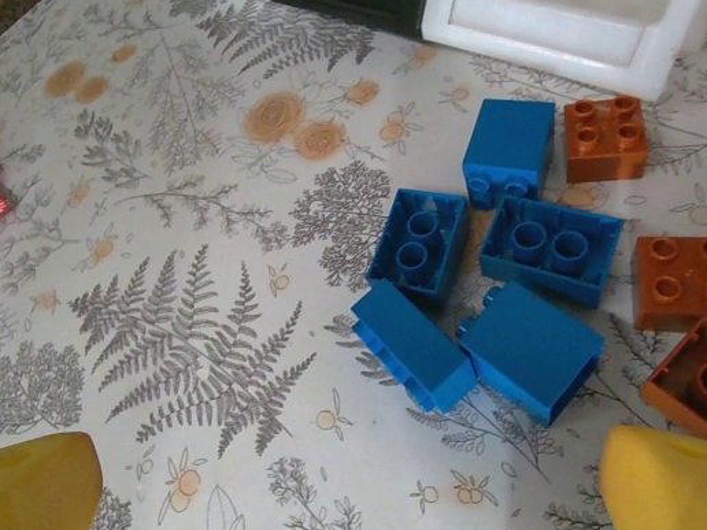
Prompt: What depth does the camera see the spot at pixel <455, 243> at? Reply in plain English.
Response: The depth is 22.8 cm.

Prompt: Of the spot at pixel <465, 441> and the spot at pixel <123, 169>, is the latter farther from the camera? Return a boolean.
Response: true

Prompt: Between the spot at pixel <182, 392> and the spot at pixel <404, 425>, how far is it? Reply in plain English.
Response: It comes to 10.9 cm.

